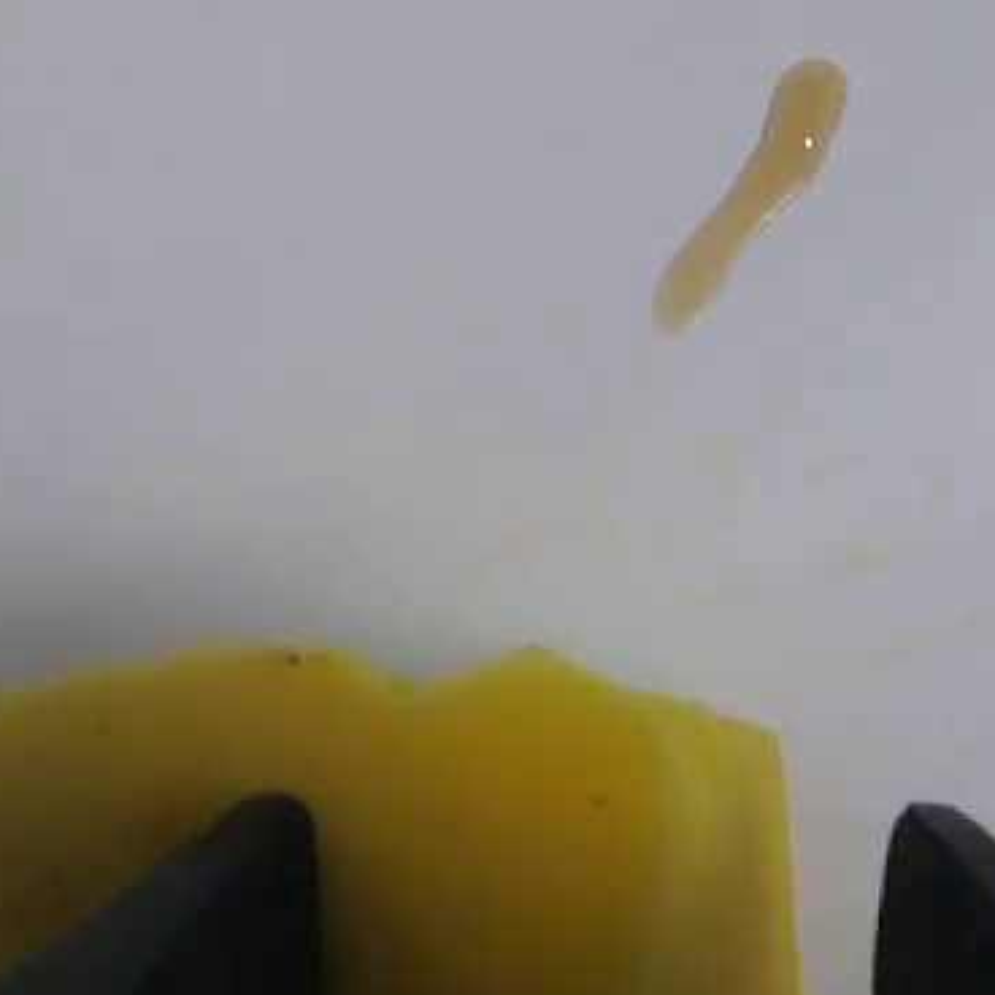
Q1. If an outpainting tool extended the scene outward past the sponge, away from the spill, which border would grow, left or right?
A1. Left.

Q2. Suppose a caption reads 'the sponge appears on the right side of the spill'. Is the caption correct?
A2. No.

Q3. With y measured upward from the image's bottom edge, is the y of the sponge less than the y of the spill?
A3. Yes.

